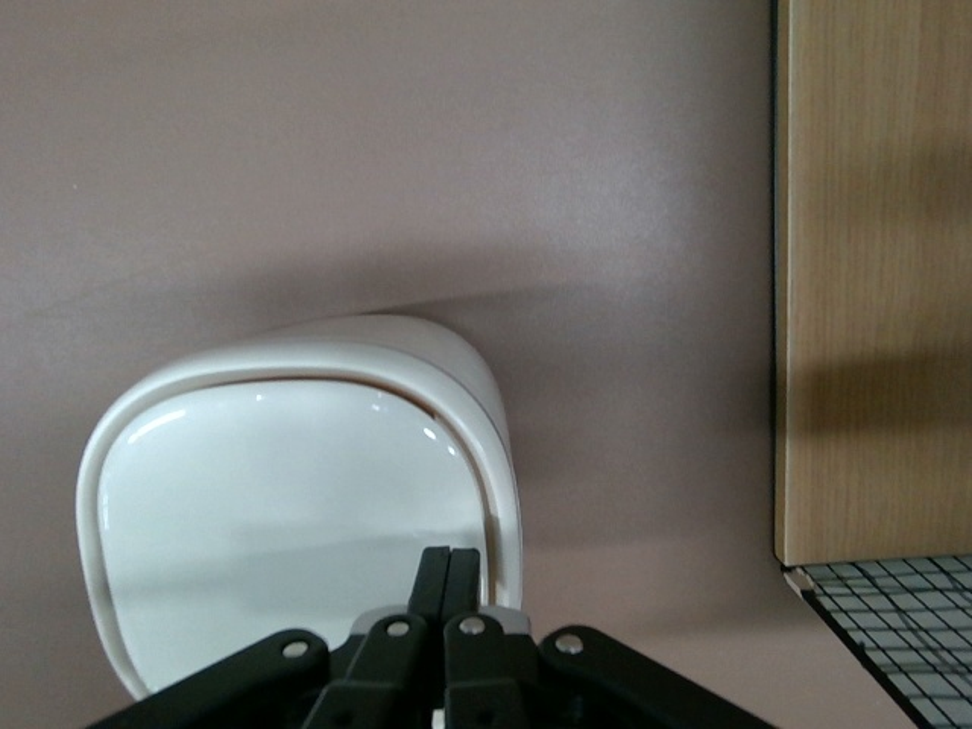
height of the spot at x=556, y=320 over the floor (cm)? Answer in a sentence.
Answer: It's 0.0 centimetres up.
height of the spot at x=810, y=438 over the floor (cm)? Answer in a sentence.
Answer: Its height is 1.7 centimetres.
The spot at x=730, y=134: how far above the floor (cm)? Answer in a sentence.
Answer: It's 0.0 centimetres up.
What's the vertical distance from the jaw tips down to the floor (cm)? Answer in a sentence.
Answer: The drop is 15.2 centimetres.
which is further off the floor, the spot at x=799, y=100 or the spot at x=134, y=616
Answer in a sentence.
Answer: The spot at x=134, y=616 is higher.
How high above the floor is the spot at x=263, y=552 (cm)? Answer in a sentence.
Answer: Its height is 13.9 centimetres.
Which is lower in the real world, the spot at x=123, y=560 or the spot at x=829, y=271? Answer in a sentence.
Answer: The spot at x=829, y=271 is lower.
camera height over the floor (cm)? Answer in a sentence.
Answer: The camera is at 29.4 centimetres.
